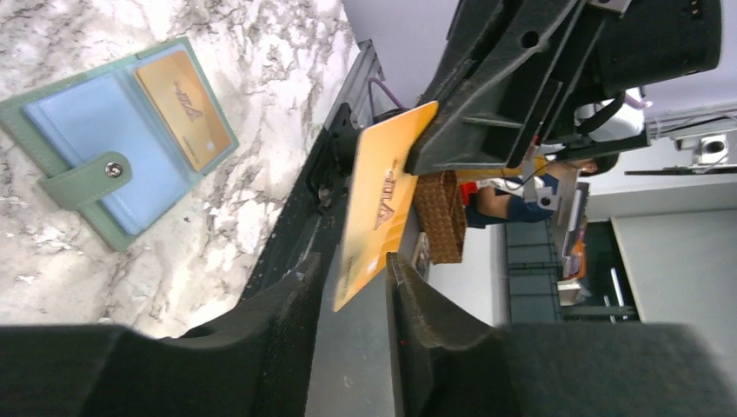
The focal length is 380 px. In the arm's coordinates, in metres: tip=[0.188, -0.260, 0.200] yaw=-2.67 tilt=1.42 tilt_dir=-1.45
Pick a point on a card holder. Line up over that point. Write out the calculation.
Card holder: pixel (88, 125)
Spot straight below the gripper: (344, 260)
Error right in the picture ≈ -0.014 m
Error up in the picture ≈ 0.097 m
Picture right, in the arm's axes = (cos(yaw), sin(yaw)) = (cos(-2.67), sin(-2.67)) = (-0.891, -0.454)
Picture up, in the arm's axes = (-sin(yaw), cos(yaw)) = (0.454, -0.891)
Move = error right · picture right + error up · picture up = -0.014 · (-0.891, -0.454) + 0.097 · (0.454, -0.891) = (0.057, -0.080) m
Target = tip + move = (0.188, -0.260) + (0.057, -0.080) = (0.245, -0.340) m
Length of the move = √(0.057² + (-0.080)²) = 0.098 m
Lined up already (within 0.02 m)? 0.098 ≥ 0.02, so no
